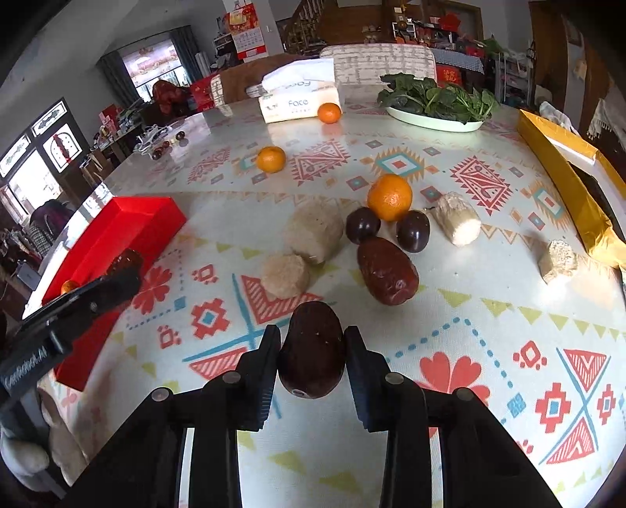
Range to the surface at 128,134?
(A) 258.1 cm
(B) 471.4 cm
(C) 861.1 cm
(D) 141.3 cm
A
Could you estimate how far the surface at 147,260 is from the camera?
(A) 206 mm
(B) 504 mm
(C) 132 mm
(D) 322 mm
A
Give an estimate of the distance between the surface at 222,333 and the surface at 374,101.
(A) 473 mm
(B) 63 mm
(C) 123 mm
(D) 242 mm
A
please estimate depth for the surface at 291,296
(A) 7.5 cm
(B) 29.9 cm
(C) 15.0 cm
C
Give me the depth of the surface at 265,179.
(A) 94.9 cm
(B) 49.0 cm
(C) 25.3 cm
C
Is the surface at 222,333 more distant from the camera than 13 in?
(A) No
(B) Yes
A
